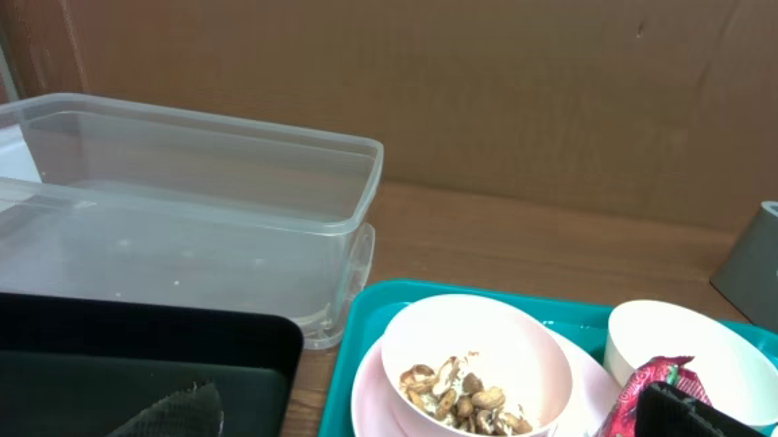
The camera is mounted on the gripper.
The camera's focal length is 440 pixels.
Query: Say whether the arm needs to shift left or right to align with the plate near (397,433).
Result: Left.
Query: For this image, determine the depth of the black tray near (132,364). Roughly is fine. Don't use digits.
Result: Twenty-eight centimetres.
Query: How much farther forward along the gripper's axis is the plate near (397,433) than the fingertips? Roughly is fine. Don't use digits.
Result: Eleven centimetres.
Query: Left or right of the claw is the black tray near (132,364)?
Result: Left.
